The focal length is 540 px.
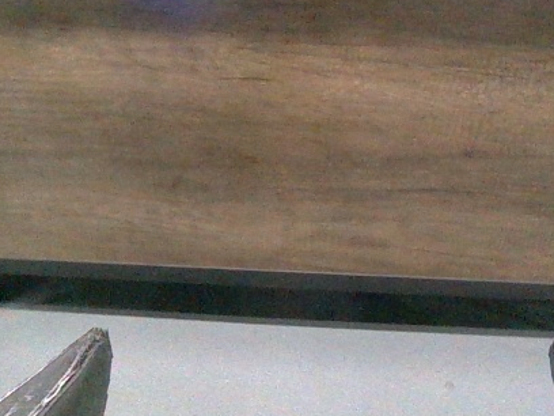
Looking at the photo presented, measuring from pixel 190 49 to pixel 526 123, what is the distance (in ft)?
1.32

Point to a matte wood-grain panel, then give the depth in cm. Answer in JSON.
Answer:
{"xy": [296, 128], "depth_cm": 66.4}

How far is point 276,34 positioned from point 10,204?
0.44 meters

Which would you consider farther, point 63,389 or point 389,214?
point 389,214

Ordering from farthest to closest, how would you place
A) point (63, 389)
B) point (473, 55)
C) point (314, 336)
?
point (314, 336) > point (473, 55) > point (63, 389)

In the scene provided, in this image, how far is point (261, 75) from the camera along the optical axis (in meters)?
0.64

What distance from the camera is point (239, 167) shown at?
0.70 metres

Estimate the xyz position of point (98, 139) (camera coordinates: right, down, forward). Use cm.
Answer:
(-22.6, -8.7, 69.0)

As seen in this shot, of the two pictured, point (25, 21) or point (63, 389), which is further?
point (25, 21)

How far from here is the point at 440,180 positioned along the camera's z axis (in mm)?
685

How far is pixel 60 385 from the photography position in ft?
0.27

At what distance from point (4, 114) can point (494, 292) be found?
705 mm

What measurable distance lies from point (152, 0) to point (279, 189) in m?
0.27

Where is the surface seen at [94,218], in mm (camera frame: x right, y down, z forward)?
(-253, 15, 751)

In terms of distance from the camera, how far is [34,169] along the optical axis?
0.72m

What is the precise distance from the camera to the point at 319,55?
61.9 centimetres

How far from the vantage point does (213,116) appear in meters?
0.66

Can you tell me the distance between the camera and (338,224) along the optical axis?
2.389 ft
